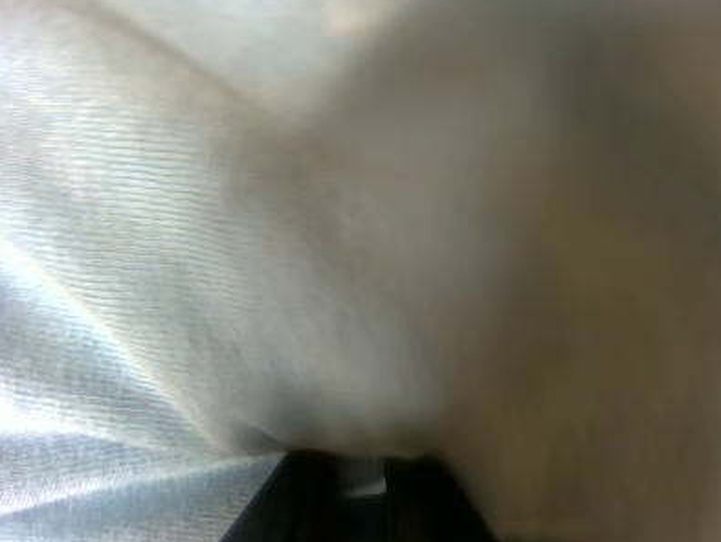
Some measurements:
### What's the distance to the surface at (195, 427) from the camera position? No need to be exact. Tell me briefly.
That's 9 cm.

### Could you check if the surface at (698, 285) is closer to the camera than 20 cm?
Yes

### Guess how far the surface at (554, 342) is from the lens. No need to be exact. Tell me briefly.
Around 9 cm.

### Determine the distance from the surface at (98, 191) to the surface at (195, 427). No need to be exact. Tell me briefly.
I get 4 cm.

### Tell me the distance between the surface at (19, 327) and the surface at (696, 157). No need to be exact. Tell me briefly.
Around 11 cm.

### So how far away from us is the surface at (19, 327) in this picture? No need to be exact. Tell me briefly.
It's 10 cm away.

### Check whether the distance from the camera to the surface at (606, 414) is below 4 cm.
No

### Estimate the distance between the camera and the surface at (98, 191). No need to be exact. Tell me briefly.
The depth is 9 cm.

